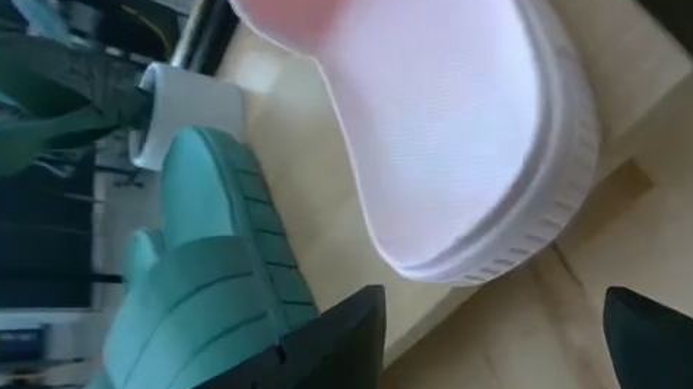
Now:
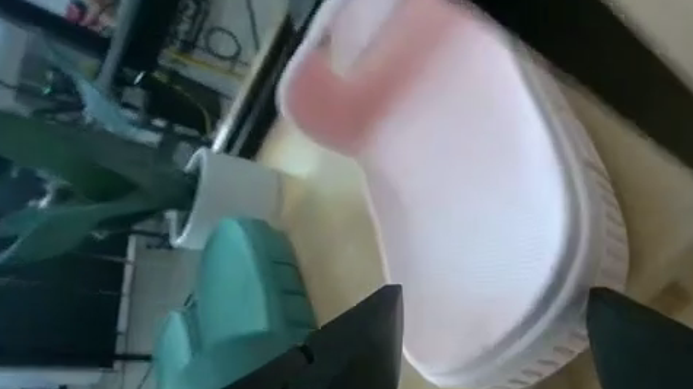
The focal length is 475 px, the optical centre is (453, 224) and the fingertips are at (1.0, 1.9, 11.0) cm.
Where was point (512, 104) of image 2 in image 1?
out of view
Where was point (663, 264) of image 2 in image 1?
[621, 135]
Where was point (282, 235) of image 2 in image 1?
[245, 146]
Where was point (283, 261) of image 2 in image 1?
[247, 170]
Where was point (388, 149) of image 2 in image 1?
[351, 44]
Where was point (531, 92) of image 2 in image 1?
out of view
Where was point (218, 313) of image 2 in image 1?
[184, 225]
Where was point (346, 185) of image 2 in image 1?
[311, 96]
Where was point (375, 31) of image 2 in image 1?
out of view
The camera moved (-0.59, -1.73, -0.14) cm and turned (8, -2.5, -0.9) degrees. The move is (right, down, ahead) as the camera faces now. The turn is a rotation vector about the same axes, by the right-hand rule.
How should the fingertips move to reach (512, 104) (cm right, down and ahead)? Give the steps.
Same point in image 1: out of view, so can't triangulate
Estimated depth ≈ 14.6 cm
Right of the camera = (x - centre x) × depth / focal length = (512 - 453) × 14.6 / 475 = 1.8 cm
Down from the camera = (y - centre y) × depth / focal length = (104 - 224) × 14.6 / 475 = -3.7 cm
From the fingertips = (right, down, depth) - fingertips = (1.8, -3.7, 14.6) - (1.0, 1.9, 11.0) = (0.8, -5.6, 3.6) cm
Would the fingertips close on that exact spot? no
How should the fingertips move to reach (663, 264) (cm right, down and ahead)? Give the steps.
Same point in image 1: (621, 135)
Lens distortion: small
Without the rotation = (621, 135) rotated by (-8, 2.5, 0.9) degrees = (643, 204)
Parallax in y = 204 - 264 = -60 px
Pixels from centre = 204 - 224 = -20 px
Depth = (focal length × move down - pixels from centre × move ahead) / parallax = (475 × (-1.73) - (-20) × (-0.14)) / (-60) = (-821.75 - 2.8) / (-60) = -824.55 / (-60) = 13.7 cm
Right of the camera = (x - centre x) × depth / focal length = (663 - 453) × 13.7 / 475 = 6.1 cm
Down from the camera = (y - centre y) × depth / focal length = (264 - 224) × 13.7 / 475 = 1.2 cm
From the fingertips = (right, down, depth) - fingertips = (6.1, 1.2, 13.7) - (1.0, 1.9, 11.0) = (5.1, -0.7, 2.7) cm
Would the fingertips close on that exact spot? no
